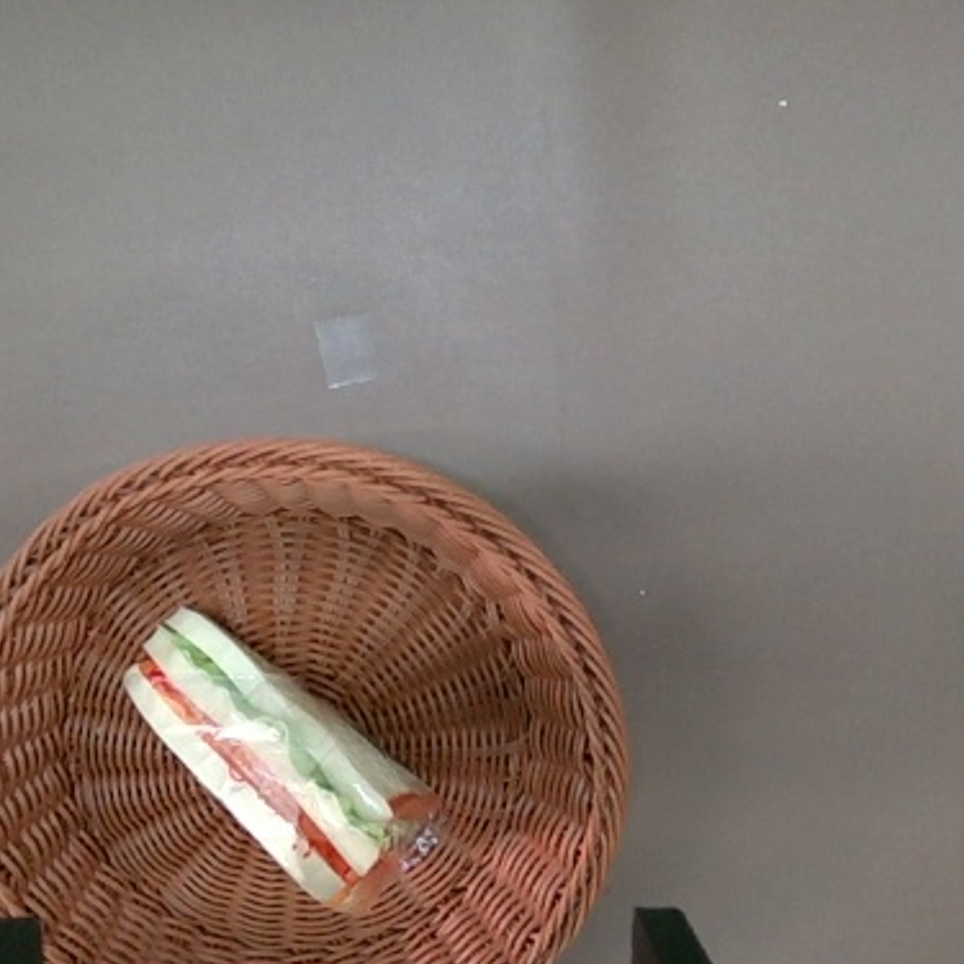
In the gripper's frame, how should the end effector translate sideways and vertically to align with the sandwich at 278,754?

left by 3.6 cm; down by 5.9 cm

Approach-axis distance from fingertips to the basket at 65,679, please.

29.9 cm

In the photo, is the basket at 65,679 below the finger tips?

no

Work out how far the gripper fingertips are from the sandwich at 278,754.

22.8 cm

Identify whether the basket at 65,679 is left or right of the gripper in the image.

left

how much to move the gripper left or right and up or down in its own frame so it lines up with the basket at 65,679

left by 14.6 cm; down by 5.2 cm

